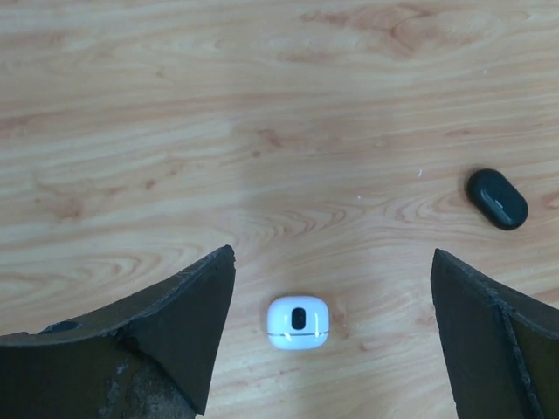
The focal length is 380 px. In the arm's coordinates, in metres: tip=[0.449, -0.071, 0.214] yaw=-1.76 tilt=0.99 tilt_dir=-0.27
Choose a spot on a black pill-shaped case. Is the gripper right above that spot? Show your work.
Black pill-shaped case: at (493, 195)
Where the gripper would land: (306, 252)
Error right in the picture ~ 0.171 m
Error up in the picture ~ 0.053 m
Picture right, in the arm's axes = (cos(yaw), sin(yaw)) = (cos(-1.76), sin(-1.76)) = (-0.188, -0.982)
Picture up, in the arm's axes = (-sin(yaw), cos(yaw)) = (0.982, -0.188)
Move = error right * picture right + error up * picture up = 0.171 * (-0.188, -0.982) + 0.053 * (0.982, -0.188) = (0.020, -0.178) m
New position = tip + move = (0.449, -0.071) + (0.020, -0.178) = (0.469, -0.249) m
Distance to move = sqrt(0.020**2 + (-0.178)**2) = 0.179 m
Lined up (within 0.02 m)? 0.179 >= 0.02, so no
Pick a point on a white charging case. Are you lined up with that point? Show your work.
White charging case: at (288, 338)
Where the gripper would land: (306, 252)
Error right in the picture ~ -0.016 m
Error up in the picture ~ -0.072 m
Picture right, in the arm's axes = (cos(yaw), sin(yaw)) = (cos(-1.76), sin(-1.76)) = (-0.188, -0.982)
Picture up, in the arm's axes = (-sin(yaw), cos(yaw)) = (0.982, -0.188)
Move = error right * picture right + error up * picture up = -0.016 * (-0.188, -0.982) + (-0.072) * (0.982, -0.188) = (-0.068, 0.029) m
New position = tip + move = (0.449, -0.071) + (-0.068, 0.029) = (0.381, -0.042) m
Distance to move = sqrt((-0.068)**2 + 0.029**2) = 0.074 m
Lined up (within 0.02 m)? 0.074 >= 0.02, so no
